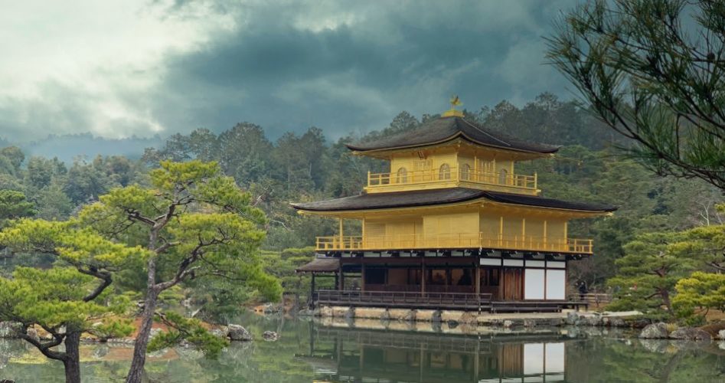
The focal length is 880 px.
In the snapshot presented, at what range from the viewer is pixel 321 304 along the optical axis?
42750 mm

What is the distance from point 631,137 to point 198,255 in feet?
37.6

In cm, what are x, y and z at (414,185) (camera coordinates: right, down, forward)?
(262, -29, 4409)

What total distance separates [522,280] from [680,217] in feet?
54.7

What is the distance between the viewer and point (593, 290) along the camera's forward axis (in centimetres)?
4997

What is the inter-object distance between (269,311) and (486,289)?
1320cm

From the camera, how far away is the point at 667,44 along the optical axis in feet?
25.8

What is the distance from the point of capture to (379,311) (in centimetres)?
4006

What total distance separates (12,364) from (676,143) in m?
18.4

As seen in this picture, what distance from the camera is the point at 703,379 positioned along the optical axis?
19.9m

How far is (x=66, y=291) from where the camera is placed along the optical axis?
597 inches

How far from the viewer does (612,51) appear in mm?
7906

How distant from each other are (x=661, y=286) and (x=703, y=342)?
356 centimetres

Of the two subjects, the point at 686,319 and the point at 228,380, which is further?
the point at 686,319

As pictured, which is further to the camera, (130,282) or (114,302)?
(130,282)

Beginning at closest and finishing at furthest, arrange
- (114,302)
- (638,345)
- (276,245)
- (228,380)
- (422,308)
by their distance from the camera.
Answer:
(114,302), (228,380), (638,345), (422,308), (276,245)

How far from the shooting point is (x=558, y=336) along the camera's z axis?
104ft

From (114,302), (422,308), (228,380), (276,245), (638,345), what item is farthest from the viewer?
(276,245)

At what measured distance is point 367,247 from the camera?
4238 centimetres

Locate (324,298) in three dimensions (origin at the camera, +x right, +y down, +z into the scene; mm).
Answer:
(-1886, 5263, 43250)

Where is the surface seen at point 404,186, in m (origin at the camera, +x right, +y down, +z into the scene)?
(2.14, -0.25, 44.56)

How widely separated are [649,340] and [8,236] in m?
22.3
